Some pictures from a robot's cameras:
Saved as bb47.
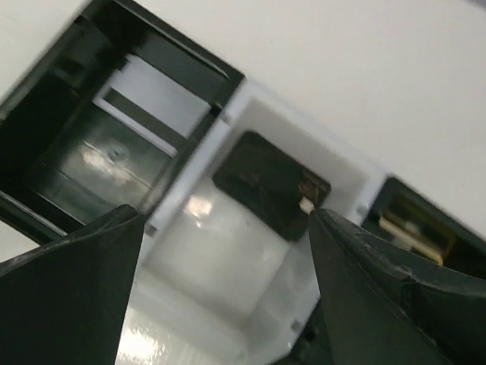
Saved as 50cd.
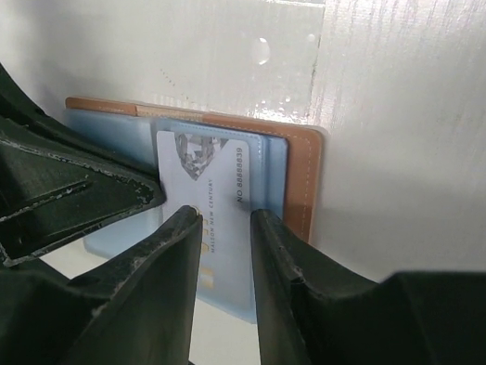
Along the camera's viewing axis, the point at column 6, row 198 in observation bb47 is 0.25 m out.
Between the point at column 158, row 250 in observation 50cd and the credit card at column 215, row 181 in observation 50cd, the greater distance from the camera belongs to the credit card at column 215, row 181 in observation 50cd.
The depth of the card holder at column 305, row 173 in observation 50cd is 0.15 m.
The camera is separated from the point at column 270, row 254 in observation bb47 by 0.32 m.
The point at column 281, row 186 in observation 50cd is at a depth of 0.16 m.
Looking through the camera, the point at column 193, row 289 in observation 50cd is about 0.12 m away.
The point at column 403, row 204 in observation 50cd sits 0.14 m from the camera.
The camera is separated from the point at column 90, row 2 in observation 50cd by 0.18 m.
